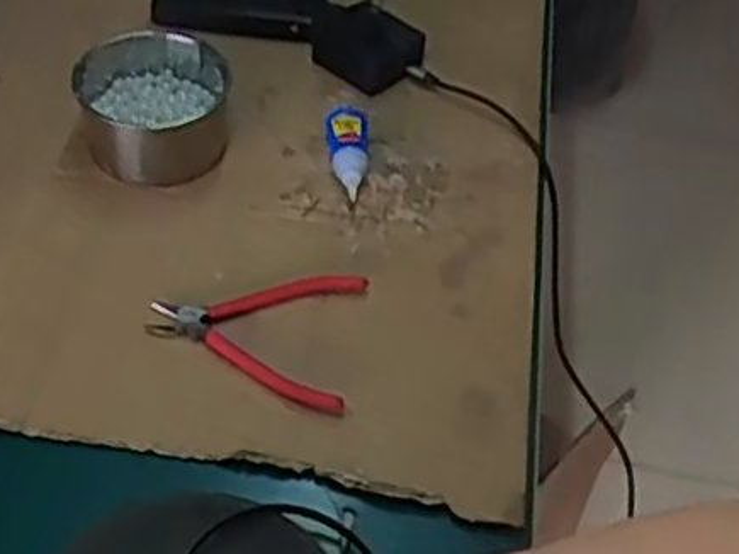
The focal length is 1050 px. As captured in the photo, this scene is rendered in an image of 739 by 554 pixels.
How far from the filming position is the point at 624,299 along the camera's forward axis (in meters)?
2.355

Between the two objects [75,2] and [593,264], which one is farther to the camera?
[593,264]

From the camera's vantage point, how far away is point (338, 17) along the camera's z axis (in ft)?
3.475

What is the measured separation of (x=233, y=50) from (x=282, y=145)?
166 millimetres

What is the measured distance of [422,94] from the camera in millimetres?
992

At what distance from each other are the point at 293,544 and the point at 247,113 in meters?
0.466

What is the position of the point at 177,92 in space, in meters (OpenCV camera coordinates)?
(-0.174, -0.167, 0.952)

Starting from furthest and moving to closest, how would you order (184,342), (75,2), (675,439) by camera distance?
(675,439) → (75,2) → (184,342)

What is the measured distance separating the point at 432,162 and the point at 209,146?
0.651 ft

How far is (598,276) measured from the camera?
7.647 feet

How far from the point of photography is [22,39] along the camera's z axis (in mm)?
1019

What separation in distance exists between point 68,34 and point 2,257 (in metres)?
0.320

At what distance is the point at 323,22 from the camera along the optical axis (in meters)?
1.058

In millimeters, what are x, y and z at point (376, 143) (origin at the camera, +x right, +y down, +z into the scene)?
(6, -118, 927)

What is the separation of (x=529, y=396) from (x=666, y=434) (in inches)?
40.87

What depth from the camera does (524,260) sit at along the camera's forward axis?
33.13 inches

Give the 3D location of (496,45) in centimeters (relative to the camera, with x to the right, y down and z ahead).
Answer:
(12.1, -22.0, 99.7)

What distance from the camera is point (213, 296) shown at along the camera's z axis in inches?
31.55

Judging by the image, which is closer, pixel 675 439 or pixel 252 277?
pixel 252 277

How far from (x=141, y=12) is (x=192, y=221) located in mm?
305

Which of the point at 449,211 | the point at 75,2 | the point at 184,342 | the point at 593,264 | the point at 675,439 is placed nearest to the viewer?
the point at 184,342

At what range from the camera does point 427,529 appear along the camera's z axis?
67.4 cm
